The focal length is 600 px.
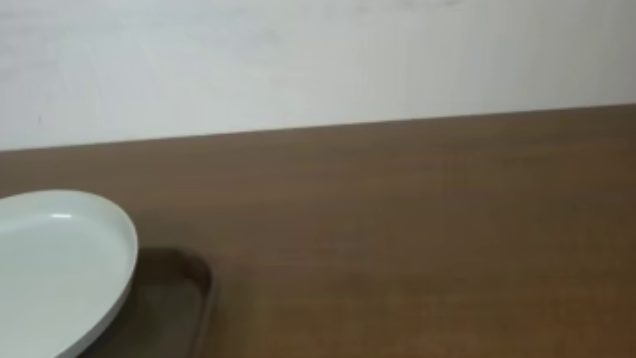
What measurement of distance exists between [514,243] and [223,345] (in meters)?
0.208

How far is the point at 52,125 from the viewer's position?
63.7 centimetres

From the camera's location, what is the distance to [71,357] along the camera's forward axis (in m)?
0.343

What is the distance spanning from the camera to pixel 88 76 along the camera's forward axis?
0.610 meters

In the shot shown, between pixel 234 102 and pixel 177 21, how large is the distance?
98mm

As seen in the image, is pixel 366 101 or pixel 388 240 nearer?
pixel 388 240

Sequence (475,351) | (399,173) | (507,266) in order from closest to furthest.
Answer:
1. (475,351)
2. (507,266)
3. (399,173)

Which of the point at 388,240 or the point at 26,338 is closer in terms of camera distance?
the point at 26,338

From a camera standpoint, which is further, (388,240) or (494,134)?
(494,134)

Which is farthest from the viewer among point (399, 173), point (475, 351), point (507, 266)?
point (399, 173)

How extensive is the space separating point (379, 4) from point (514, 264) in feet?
0.926

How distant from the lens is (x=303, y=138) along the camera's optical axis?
0.607 m

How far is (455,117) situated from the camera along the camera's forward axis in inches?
24.20

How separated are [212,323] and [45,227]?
17.1cm

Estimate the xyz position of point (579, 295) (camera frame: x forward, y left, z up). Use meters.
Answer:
(0.366, -0.156, -0.070)

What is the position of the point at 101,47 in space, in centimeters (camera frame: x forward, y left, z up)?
(59.4, 21.7, 13.2)

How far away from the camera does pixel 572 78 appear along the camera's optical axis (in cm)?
59.0

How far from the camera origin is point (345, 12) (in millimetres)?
569

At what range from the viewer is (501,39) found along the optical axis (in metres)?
0.575

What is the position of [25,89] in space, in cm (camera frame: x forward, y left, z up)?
(61.9, 30.9, 9.4)

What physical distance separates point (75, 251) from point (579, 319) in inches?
13.29

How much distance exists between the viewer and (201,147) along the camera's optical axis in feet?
2.014

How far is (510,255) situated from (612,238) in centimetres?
7.1
